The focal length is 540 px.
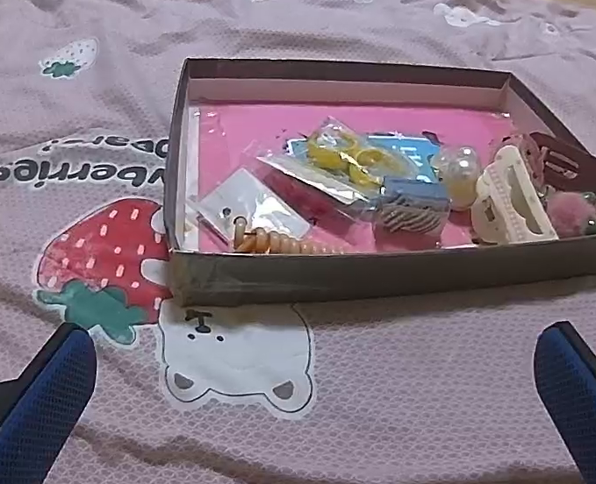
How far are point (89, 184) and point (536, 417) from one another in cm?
30.7

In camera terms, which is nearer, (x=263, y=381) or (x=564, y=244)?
(x=263, y=381)

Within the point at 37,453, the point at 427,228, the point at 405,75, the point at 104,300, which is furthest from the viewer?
the point at 405,75

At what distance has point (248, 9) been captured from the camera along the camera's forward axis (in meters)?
0.572

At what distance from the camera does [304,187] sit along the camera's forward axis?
33.6cm

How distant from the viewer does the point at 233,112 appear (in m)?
0.430

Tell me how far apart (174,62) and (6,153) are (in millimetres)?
187

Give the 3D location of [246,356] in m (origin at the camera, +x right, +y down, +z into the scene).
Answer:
(-0.025, 0.056, 0.261)

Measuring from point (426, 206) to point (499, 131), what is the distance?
188 mm

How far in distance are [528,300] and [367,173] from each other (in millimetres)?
139

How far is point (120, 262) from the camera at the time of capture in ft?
0.984

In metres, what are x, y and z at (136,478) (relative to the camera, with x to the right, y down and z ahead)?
(-0.068, 0.102, 0.208)

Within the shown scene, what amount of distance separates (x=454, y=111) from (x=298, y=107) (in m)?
0.145

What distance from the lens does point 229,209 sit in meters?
0.324

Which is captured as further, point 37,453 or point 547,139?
point 547,139

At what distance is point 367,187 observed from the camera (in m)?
0.361

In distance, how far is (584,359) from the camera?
0.310 ft

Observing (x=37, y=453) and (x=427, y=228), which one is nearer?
(x=37, y=453)

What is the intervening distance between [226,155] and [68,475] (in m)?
0.250

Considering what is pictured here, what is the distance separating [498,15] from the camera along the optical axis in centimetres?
65.8

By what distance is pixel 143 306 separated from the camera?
27.8 cm

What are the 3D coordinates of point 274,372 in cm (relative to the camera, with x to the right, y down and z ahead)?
(-1.1, 6.3, 25.6)

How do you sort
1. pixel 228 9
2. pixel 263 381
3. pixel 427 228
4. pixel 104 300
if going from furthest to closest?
pixel 228 9 > pixel 427 228 > pixel 104 300 > pixel 263 381
